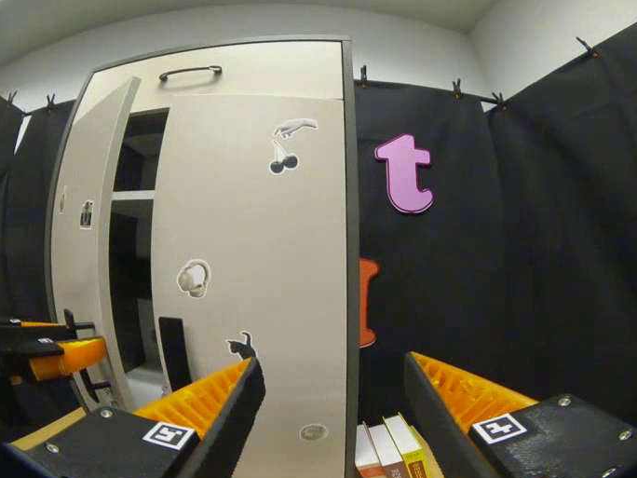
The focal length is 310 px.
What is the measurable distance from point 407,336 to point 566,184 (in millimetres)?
720

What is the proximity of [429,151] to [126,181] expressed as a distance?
916mm

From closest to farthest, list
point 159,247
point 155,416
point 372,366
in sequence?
1. point 155,416
2. point 159,247
3. point 372,366

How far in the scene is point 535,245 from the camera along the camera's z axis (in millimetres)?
766

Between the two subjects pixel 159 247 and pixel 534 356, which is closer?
pixel 159 247

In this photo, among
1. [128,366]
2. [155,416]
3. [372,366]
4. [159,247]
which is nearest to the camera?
[155,416]

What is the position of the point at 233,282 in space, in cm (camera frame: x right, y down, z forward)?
(-11.3, 6.7, 37.9)

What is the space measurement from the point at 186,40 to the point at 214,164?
1.774 meters

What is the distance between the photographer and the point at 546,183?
72.0 cm

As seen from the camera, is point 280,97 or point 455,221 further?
point 455,221

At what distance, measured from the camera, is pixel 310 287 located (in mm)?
386

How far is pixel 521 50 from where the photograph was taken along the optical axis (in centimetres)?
103.7

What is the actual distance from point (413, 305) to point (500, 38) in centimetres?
189.3

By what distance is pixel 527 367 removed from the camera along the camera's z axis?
70.4 cm

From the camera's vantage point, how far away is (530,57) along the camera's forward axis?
3.249 feet

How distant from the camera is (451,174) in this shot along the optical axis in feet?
2.896

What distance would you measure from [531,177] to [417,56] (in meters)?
1.294

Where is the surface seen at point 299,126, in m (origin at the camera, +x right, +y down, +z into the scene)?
(-0.028, -0.184, 0.400)

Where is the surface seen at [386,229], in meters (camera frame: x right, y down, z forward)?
(0.202, -0.030, 0.861)

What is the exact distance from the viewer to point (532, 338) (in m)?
0.720

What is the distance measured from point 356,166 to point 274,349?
0.309m

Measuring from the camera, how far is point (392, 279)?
33.45 inches
